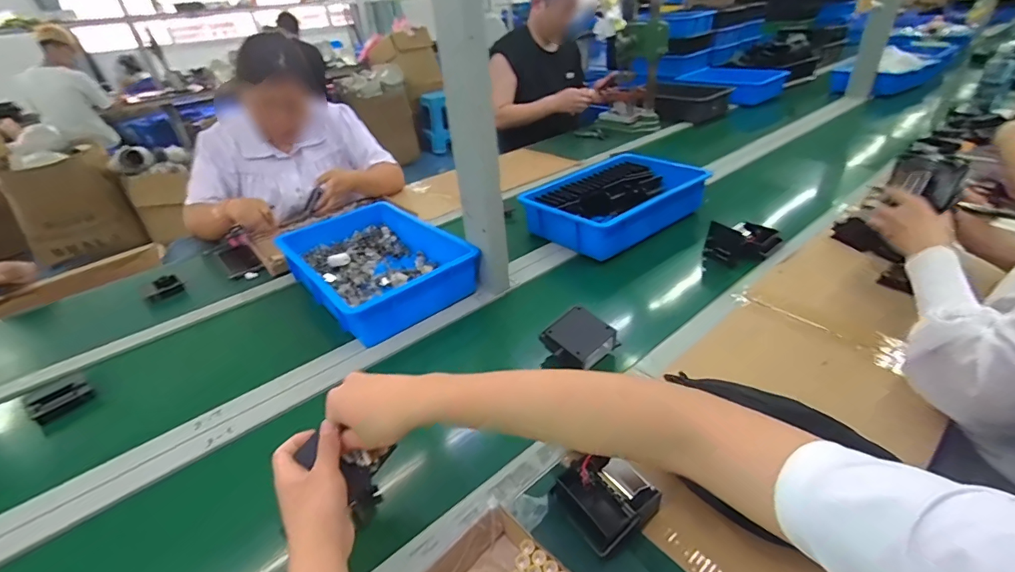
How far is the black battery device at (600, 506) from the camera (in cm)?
51.0
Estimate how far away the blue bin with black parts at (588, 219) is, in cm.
111.0
